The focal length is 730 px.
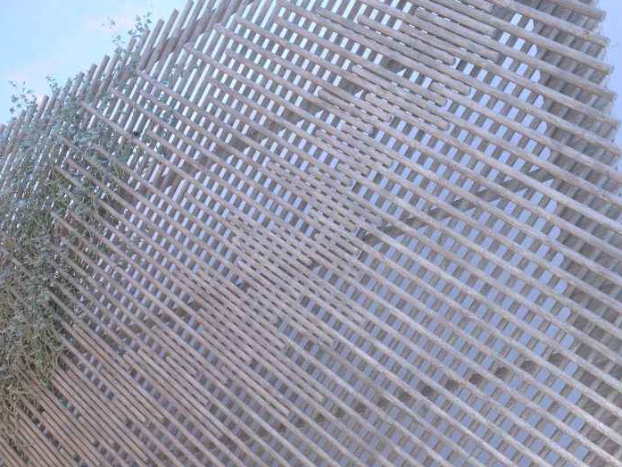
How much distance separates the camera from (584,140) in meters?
3.26

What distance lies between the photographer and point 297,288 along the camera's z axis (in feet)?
12.2

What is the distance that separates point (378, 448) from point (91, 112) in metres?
2.86

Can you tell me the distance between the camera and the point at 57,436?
14.2 feet

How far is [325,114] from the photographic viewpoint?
4063mm

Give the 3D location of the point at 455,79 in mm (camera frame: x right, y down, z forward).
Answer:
(638, -621, 3715)

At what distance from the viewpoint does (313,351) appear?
5.08 metres

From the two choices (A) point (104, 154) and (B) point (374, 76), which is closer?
(B) point (374, 76)

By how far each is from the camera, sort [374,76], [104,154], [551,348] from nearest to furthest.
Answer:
[551,348] → [374,76] → [104,154]

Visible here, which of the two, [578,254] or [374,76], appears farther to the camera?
[374,76]

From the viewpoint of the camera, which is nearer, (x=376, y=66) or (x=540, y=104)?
(x=376, y=66)

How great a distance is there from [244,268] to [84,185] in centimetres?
145

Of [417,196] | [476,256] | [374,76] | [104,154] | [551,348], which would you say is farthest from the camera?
[104,154]

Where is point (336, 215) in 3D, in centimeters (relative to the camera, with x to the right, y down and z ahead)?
(12, -7, 373)

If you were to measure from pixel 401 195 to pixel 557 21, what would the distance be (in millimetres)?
872

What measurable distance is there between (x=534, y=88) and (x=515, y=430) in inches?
54.2

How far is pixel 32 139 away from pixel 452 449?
11.7ft

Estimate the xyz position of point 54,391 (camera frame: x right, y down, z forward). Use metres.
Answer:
(-1.58, 0.91, 4.55)

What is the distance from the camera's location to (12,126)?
509 cm

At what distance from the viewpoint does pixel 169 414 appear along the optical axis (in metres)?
3.91

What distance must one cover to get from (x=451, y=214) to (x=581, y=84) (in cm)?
66

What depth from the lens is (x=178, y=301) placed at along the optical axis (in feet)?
13.5

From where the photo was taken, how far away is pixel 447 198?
3.51m
